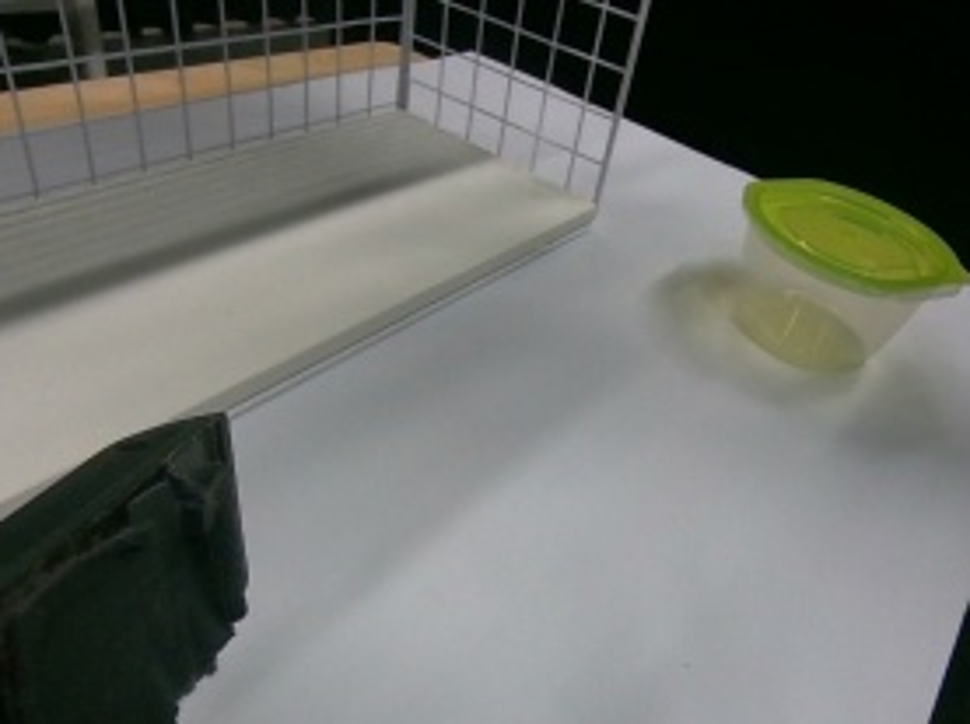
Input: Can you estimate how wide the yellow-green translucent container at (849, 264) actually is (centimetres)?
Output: approximately 9.4 cm
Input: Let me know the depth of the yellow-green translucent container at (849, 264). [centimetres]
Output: approximately 34.5 cm
